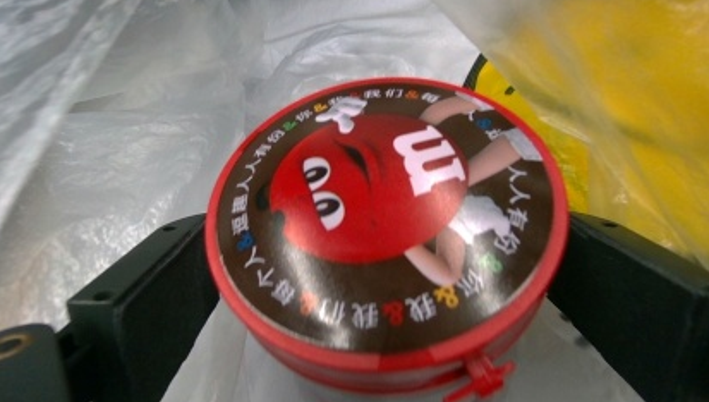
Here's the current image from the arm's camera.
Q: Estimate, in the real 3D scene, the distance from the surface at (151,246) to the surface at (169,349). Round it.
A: approx. 0.02 m
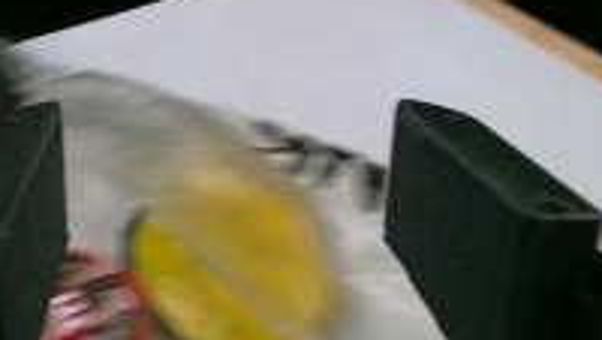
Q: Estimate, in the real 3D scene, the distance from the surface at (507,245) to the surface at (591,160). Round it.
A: approx. 0.33 m
